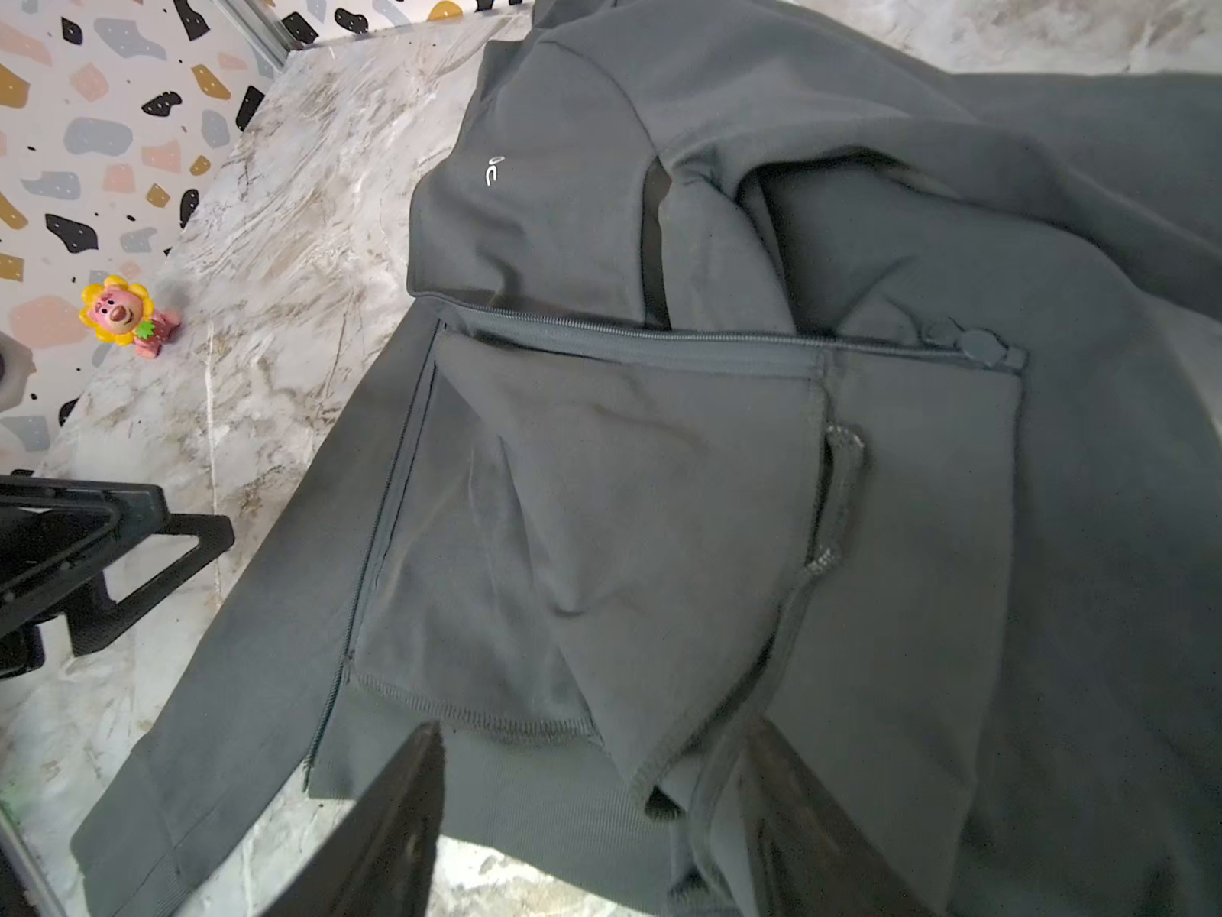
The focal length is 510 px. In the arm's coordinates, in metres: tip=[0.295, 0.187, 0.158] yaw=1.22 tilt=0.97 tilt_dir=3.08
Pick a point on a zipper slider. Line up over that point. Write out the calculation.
Zipper slider: at (979, 345)
Going straight down, the gripper lands at: (688, 732)
Gap right in the image ≈ 0.116 m
Gap up in the image ≈ 0.118 m
Image right, in the arm's axes = (cos(yaw), sin(yaw)) = (cos(1.22), sin(1.22)) = (0.344, 0.939)
Image up, in the arm's axes = (-sin(yaw), cos(yaw)) = (-0.939, 0.344)
Move = gap right × image right + gap up × image up = 0.116 × (0.344, 0.939) + 0.118 × (-0.939, 0.344) = (-0.071, 0.150) m
Goal = tip + move = (0.295, 0.187) + (-0.071, 0.150) = (0.224, 0.337) m
Length of the move = √((-0.071)² + 0.150²) = 0.166 m
Lined up already (within 0.02 m)? 0.166 ≥ 0.02, so no
